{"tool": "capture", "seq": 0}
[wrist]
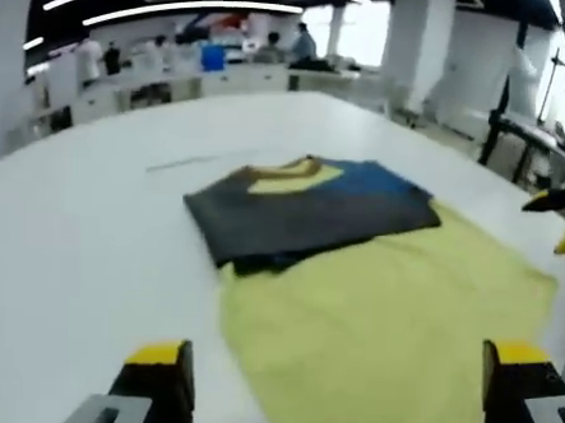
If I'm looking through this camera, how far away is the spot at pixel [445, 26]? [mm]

approximately 2929 millimeters

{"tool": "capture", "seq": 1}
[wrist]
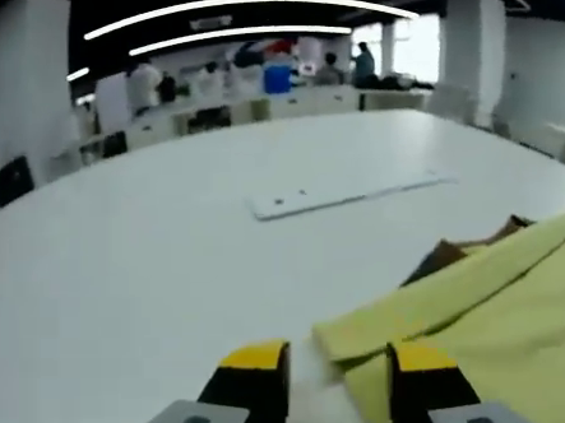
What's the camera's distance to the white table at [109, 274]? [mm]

approximately 235 millimeters

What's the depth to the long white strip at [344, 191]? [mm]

approximately 324 millimeters

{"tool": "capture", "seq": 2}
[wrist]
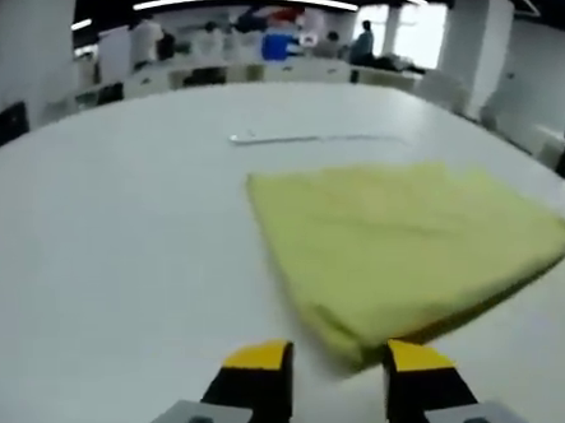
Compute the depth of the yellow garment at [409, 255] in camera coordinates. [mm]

approximately 190 millimeters

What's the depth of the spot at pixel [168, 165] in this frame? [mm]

approximately 336 millimeters

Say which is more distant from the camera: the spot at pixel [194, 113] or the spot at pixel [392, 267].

the spot at pixel [194, 113]

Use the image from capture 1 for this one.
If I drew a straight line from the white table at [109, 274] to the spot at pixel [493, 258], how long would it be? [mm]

approximately 353 millimeters

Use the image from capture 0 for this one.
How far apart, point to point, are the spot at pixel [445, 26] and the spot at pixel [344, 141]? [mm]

approximately 4297 millimeters

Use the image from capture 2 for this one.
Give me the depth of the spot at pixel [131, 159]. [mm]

approximately 358 millimeters

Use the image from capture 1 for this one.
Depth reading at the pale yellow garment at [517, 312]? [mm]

approximately 124 millimeters

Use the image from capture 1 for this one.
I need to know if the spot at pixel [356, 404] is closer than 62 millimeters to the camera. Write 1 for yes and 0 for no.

0

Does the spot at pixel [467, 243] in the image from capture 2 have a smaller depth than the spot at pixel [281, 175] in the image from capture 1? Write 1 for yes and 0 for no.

1

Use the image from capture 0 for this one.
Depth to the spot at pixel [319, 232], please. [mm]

approximately 292 millimeters

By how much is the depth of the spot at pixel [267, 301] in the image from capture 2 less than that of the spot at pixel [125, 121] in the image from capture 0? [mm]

564 millimeters

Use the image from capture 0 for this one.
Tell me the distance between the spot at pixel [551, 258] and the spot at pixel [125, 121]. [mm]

approximately 1090 millimeters

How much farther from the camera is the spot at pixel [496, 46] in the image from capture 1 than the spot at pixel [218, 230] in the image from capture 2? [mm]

2281 millimeters

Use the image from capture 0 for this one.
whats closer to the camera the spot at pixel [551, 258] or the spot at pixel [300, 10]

the spot at pixel [551, 258]

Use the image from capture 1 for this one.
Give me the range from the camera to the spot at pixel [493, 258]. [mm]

approximately 159 millimeters

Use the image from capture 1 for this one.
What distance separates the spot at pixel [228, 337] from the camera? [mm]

approximately 161 millimeters

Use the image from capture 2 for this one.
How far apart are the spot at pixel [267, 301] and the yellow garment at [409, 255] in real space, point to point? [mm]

approximately 112 millimeters

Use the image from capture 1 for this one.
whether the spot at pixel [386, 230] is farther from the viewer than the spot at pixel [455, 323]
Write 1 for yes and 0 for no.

1

